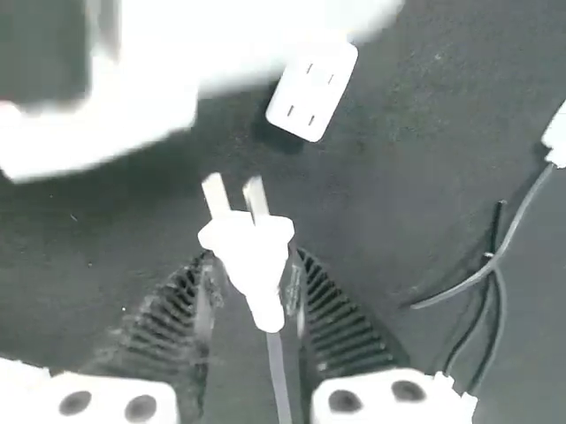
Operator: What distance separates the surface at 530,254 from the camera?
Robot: I'd estimate 10.8 inches.
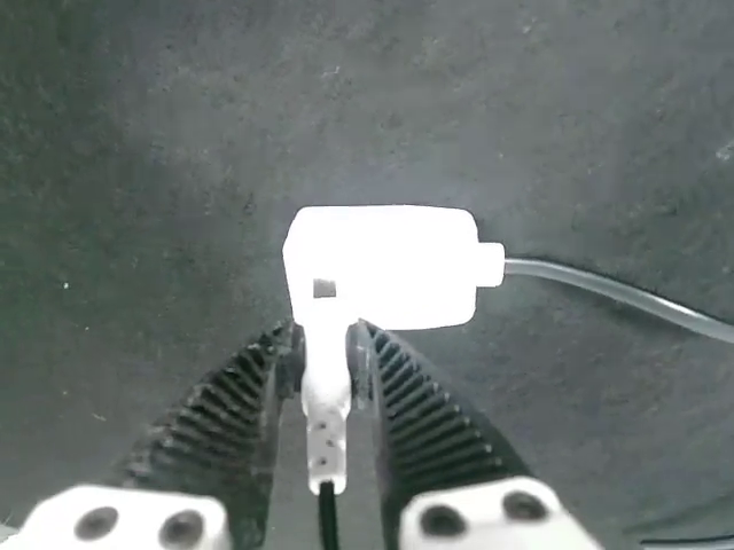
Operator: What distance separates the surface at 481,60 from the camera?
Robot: I'd estimate 4.7 inches.
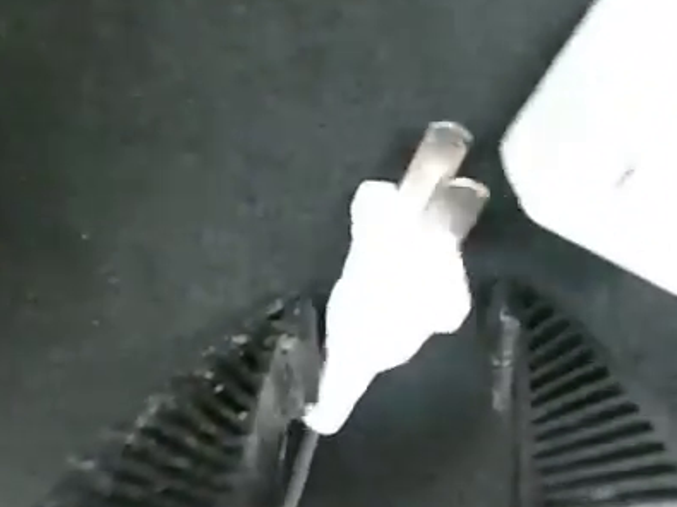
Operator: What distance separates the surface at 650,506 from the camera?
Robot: I'd estimate 3.3 inches.
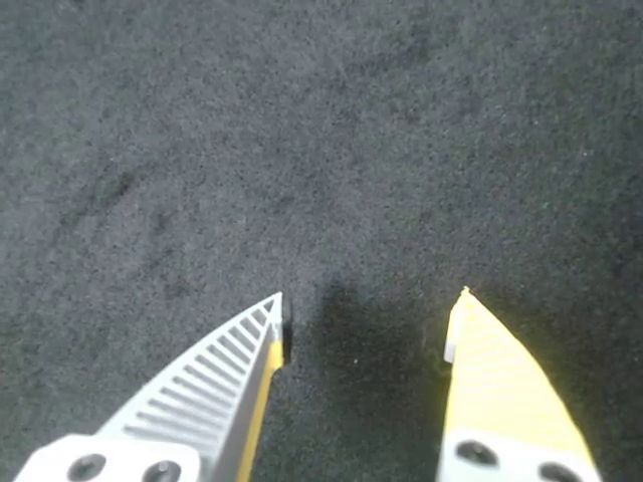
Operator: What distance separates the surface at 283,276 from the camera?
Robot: I'd estimate 5.6 inches.
